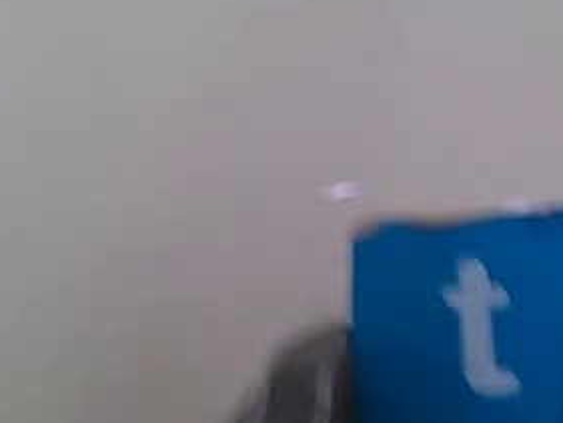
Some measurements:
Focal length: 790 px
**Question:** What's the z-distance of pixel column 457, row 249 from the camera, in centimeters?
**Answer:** 10 cm or so.

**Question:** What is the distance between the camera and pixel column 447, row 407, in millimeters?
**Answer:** I'd estimate 88 mm.

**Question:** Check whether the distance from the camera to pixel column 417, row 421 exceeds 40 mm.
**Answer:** Yes.

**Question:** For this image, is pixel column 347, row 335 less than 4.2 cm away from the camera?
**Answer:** No.

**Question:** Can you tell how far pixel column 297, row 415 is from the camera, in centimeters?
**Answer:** Close to 7 cm.

